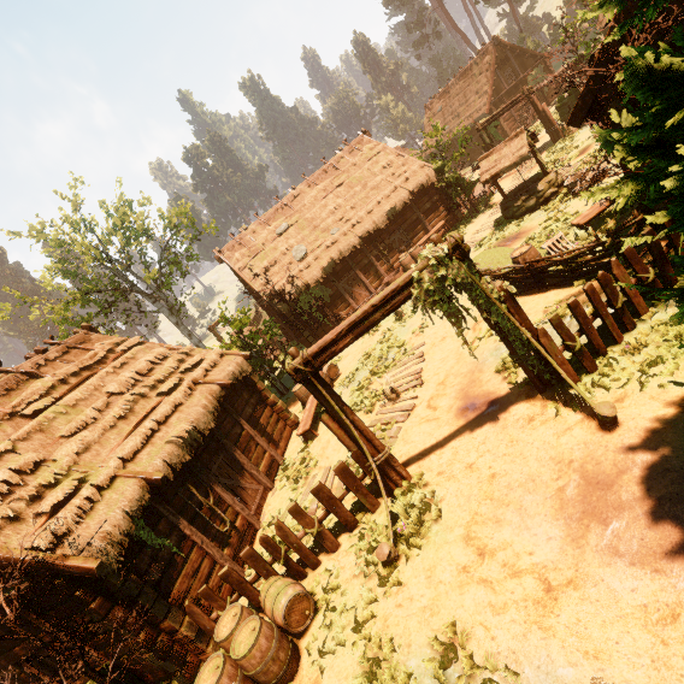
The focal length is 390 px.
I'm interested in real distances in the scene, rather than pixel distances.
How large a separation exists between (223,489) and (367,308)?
7028mm

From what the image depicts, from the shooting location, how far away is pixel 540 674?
438 cm

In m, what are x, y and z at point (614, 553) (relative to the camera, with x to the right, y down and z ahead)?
(3.45, 2.66, 4.90)

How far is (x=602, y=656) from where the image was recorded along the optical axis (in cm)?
418

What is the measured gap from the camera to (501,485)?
6.74 meters

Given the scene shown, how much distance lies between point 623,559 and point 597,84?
28.2 feet

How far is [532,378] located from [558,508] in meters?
2.52

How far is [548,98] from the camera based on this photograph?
120 ft

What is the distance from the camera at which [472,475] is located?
733 cm

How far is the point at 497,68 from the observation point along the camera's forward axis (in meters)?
38.3

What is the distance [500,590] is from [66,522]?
7740 mm

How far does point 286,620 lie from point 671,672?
5376mm

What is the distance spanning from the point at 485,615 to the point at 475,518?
1534mm

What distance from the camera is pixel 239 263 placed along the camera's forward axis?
2248 centimetres

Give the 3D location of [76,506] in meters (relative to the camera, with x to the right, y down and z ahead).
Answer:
(-5.35, 3.31, 7.83)

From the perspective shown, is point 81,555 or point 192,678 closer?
point 81,555

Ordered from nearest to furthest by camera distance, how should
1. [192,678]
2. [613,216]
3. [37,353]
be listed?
[192,678] < [613,216] < [37,353]

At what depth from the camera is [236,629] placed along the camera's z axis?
675cm

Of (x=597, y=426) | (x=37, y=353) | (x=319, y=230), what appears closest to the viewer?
(x=597, y=426)

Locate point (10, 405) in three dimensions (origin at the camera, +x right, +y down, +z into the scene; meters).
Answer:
(-8.82, 1.67, 10.28)

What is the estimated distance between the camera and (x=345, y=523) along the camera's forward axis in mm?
8091

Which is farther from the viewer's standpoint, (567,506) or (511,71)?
(511,71)

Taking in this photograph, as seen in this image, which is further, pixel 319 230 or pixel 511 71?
pixel 511 71
